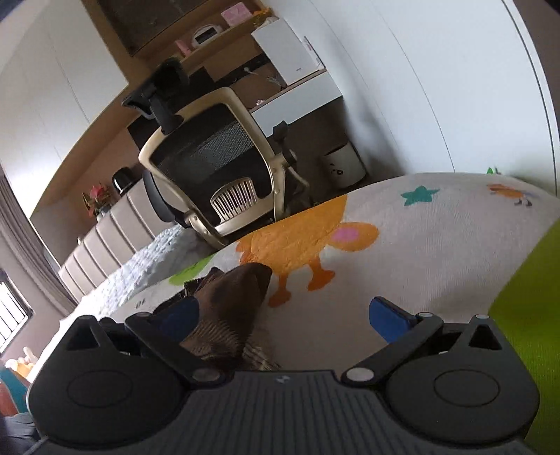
The distance of the surface at <474, 253> from the surface at <147, 55> is about 83.5in.
The 3D distance between the surface at <359, 422> and the surface at <216, 118> comes to 37.6in.
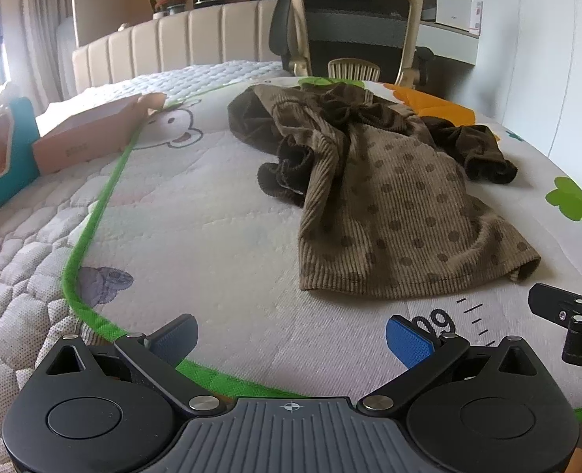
The distance of the surface at <219, 47> from the surface at <165, 171> is about 53.7in.
The 3D distance between the surface at <301, 378> and the surface at <446, 297> comes to 4.7in.
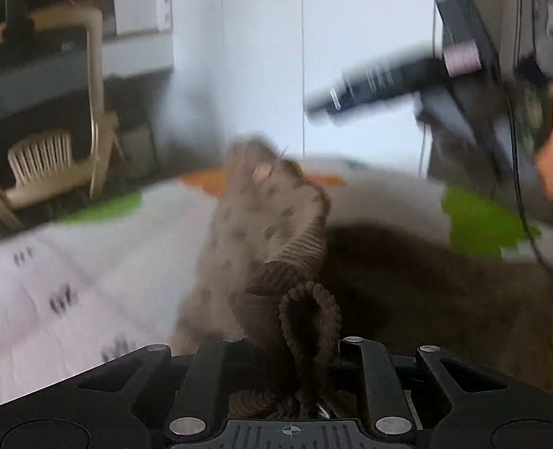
The distance of the surface at <251, 71> from the surface at <178, 18> is about 20.1in.
The 3D distance between the surface at <159, 170> and the surface at <225, 88> comes to 31.8in.
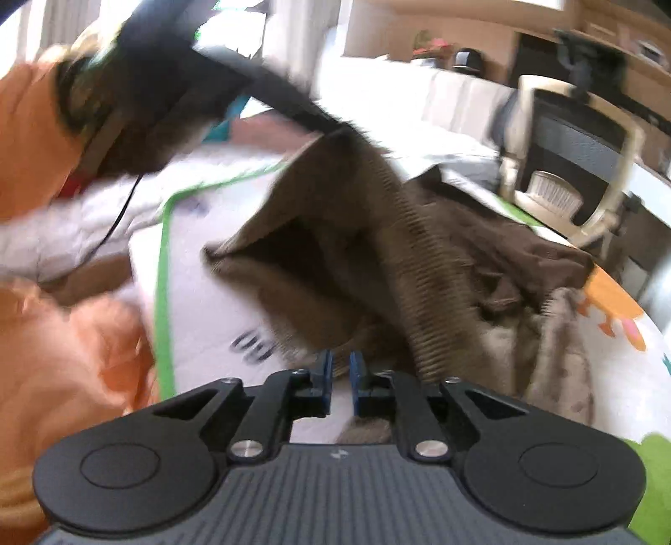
The distance of the surface at <296, 52> from the surface at <370, 309> is about 118.2in.
The 3D distance between the surface at <176, 284> and the surface at <277, 296> comes to 3.7in.
